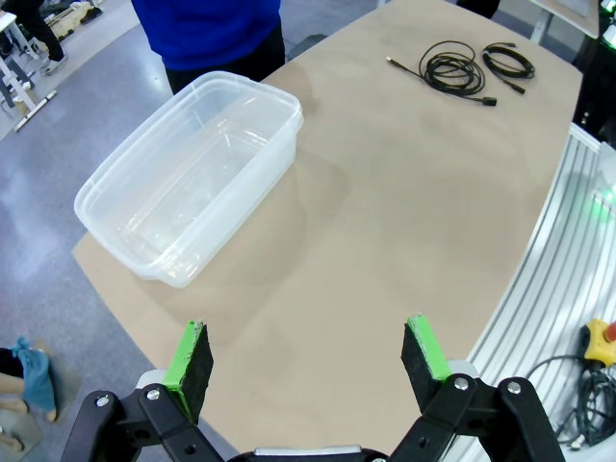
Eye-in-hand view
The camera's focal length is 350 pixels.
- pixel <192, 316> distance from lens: 0.460 meters.
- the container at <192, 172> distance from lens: 0.562 meters.
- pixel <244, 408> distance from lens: 0.400 meters.
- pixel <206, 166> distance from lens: 0.566 meters.
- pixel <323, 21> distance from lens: 2.303 meters.
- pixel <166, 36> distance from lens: 0.738 meters.
